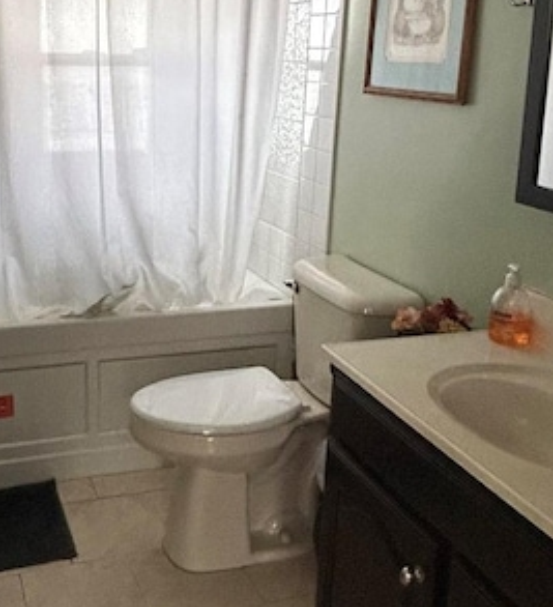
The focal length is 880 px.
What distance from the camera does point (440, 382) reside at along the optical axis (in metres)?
1.70

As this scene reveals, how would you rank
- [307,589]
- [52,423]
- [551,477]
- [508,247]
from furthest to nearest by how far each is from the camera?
[52,423]
[307,589]
[508,247]
[551,477]

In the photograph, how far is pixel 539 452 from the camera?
1.68m

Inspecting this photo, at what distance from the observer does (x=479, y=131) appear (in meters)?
2.06

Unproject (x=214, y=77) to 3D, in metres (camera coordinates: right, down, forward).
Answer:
(-0.20, -0.74, 2.84)

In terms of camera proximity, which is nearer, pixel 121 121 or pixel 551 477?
pixel 551 477

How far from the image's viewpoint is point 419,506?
1.56 meters

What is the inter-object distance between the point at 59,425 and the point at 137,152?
0.93m

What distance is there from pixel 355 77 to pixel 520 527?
167 cm

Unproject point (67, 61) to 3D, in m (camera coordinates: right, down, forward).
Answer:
(-0.64, -0.75, 2.65)

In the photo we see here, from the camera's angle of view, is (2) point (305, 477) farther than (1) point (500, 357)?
Yes

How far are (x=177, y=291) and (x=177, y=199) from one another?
0.31 m

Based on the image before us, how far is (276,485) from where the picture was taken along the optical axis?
8.37 feet

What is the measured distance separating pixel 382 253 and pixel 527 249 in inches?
25.4

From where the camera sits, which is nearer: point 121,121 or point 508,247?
point 508,247

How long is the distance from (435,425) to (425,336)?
0.47 m

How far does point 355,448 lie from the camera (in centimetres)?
178

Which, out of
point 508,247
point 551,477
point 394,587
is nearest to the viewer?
point 551,477

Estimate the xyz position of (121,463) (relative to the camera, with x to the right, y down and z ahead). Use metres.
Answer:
(-0.52, 0.53, 2.97)

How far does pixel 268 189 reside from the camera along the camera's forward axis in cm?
316

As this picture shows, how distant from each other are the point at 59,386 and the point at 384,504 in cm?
148

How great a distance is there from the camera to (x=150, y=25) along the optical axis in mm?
2725

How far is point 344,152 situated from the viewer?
271 cm
